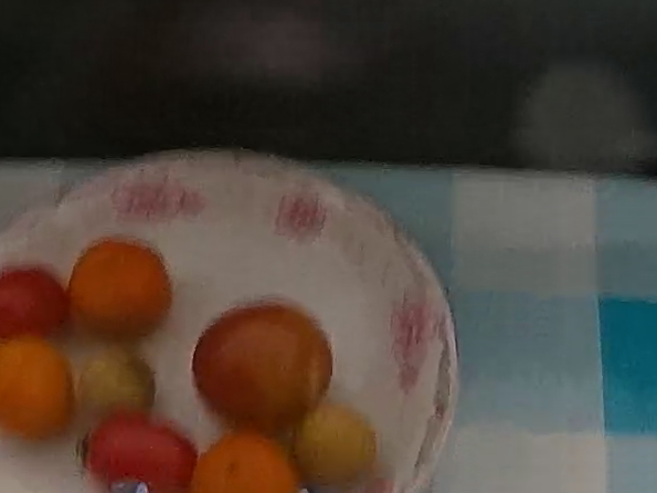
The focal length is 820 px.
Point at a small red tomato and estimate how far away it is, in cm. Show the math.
Position in the image: (21, 300)
Endpoints: (20, 268), (25, 334)
Span in the image = sqrt((25 - 20)^2 + (334 - 268)^2) = 66 px
Physical span ≈ 2.3 cm
Depth = focal length * physical span / span in the image = 820 * 2.3 / 66 = 28.6 cm
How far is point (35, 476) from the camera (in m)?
0.265
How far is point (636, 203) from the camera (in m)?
0.288
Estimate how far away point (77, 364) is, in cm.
28.6
